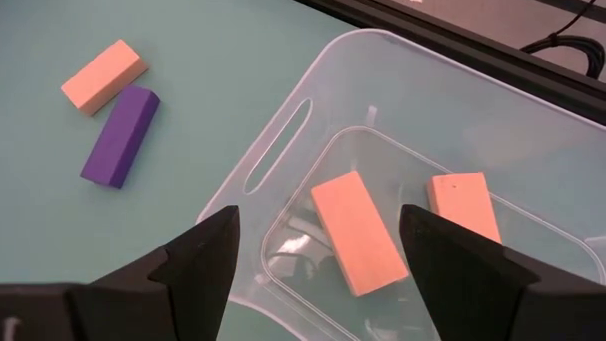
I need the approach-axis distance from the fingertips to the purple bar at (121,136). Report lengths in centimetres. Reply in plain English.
About 12.4cm, forward only.
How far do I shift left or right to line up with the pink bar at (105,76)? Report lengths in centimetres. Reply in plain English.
Close to 15.1cm to the left.
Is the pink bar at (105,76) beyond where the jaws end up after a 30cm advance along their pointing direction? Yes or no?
No
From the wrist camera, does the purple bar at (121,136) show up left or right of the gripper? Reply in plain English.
The purple bar at (121,136)? left.
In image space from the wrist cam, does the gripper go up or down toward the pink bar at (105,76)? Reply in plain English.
It has to go up to point at the pink bar at (105,76).
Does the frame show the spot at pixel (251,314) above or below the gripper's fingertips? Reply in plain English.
The spot at pixel (251,314) appears below the gripper's fingertips in the frame.
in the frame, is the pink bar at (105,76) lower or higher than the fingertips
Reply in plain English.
In the frame, the pink bar at (105,76) appears higher than the fingertips.
